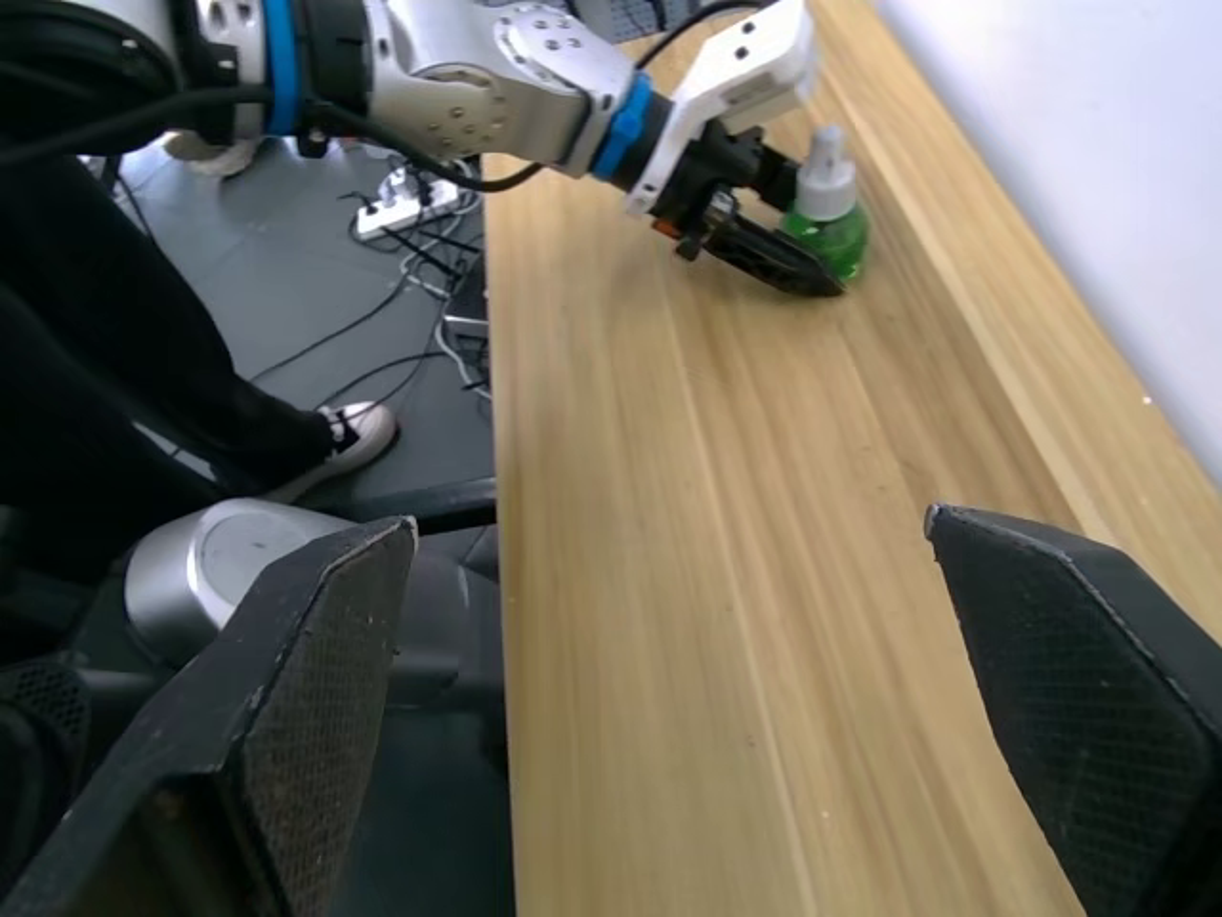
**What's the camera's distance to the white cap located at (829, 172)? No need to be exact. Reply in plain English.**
The white cap located at (829, 172) sits 0.35 m from the camera.

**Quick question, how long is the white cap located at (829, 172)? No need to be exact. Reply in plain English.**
The longest visible dimension of the white cap located at (829, 172) is 0.04 m.

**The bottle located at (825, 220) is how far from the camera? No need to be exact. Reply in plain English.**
The bottle located at (825, 220) appears at a camera distance of 0.37 m.

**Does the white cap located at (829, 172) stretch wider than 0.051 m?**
no

